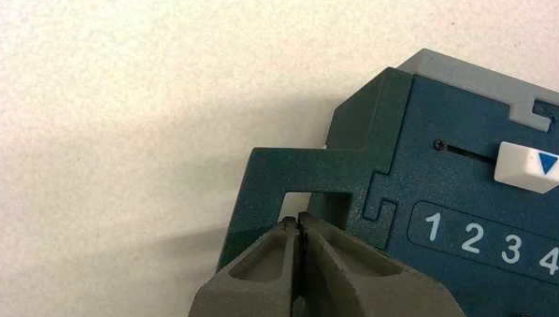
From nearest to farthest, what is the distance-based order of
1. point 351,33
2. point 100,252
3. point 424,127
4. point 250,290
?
point 250,290, point 424,127, point 100,252, point 351,33

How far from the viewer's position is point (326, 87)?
0.229m

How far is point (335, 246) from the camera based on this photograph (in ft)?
0.362

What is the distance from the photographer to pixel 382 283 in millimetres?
85

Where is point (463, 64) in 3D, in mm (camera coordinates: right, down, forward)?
(66, -34, 148)

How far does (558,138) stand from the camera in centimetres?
14.9

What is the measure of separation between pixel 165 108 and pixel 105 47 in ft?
0.151

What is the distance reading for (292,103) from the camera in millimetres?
226

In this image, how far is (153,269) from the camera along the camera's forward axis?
21.0 centimetres

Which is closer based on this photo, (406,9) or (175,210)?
(175,210)

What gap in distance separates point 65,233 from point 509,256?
0.202 m

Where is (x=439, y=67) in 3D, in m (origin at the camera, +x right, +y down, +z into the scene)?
(0.057, -0.033, 0.147)

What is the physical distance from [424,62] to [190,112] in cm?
12.4

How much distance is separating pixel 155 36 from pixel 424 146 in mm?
154

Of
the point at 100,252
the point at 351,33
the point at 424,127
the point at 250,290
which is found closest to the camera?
the point at 250,290

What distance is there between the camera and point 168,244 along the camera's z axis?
0.697 feet

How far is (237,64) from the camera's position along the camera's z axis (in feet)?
0.735

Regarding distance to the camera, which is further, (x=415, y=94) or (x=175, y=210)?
(x=175, y=210)

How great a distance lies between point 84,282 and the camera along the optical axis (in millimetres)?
206

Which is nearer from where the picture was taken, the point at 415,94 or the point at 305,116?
the point at 415,94

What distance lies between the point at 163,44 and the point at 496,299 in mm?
195

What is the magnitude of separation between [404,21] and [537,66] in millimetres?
87

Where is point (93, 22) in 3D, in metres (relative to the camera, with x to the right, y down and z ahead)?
(-0.100, -0.073, 0.216)
